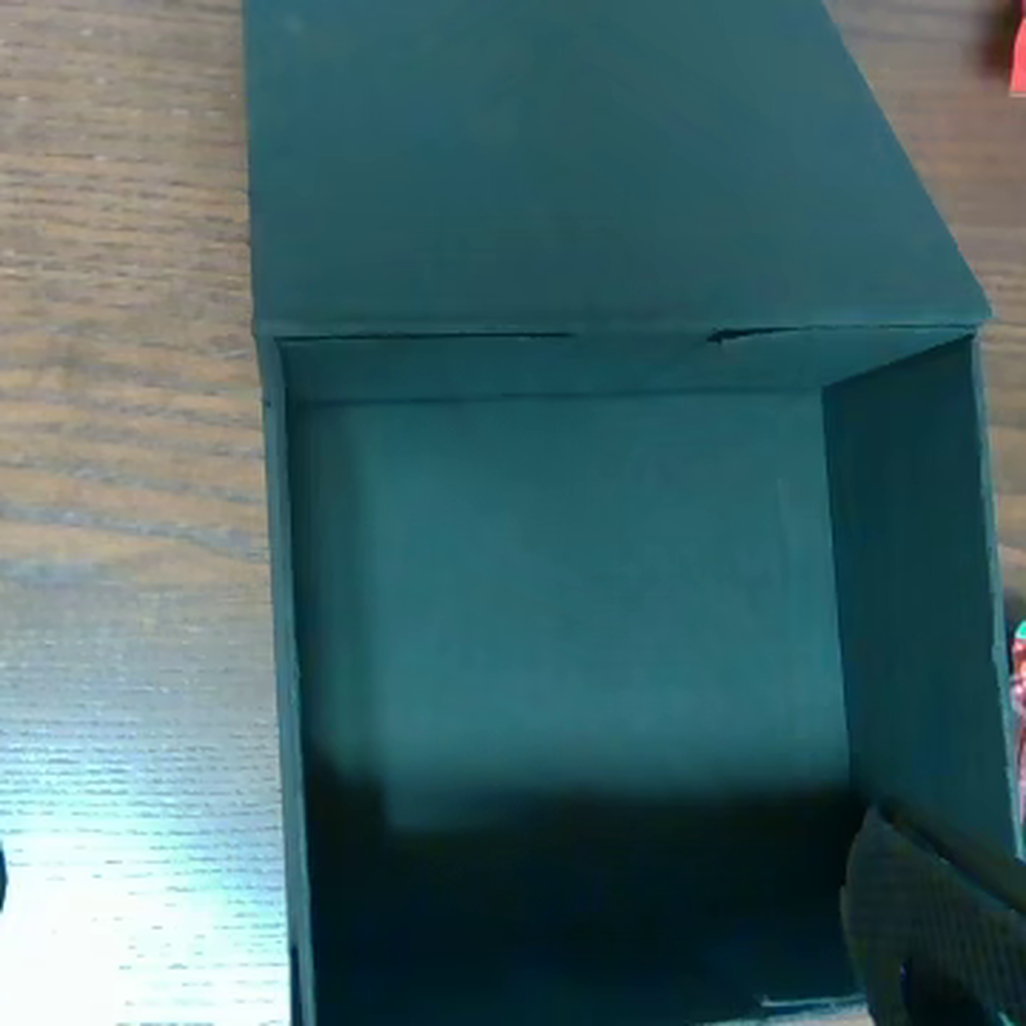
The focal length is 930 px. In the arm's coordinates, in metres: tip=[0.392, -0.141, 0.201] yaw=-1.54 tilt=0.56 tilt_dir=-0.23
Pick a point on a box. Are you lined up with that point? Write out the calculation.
Box: at (617, 297)
Going straight down, the gripper lands at: (308, 671)
Gap right in the picture ≈ 0.075 m
Gap up in the picture ≈ 0.103 m
Picture right, in the arm's axes = (cos(yaw), sin(yaw)) = (cos(-1.54), sin(-1.54)) = (0.031, -1.000)
Picture up, in the arm's axes = (-sin(yaw), cos(yaw)) = (1.000, 0.031)
Move = gap right × picture right + gap up × picture up = 0.075 × (0.031, -1.000) + 0.103 × (1.000, 0.031) = (0.105, -0.072) m
New position = tip + move = (0.392, -0.141) + (0.105, -0.072) = (0.497, -0.213) m
Distance to move = √(0.105² + (-0.072)²) = 0.127 m
Lined up (within 0.02 m)? 0.127 ≥ 0.02, so no
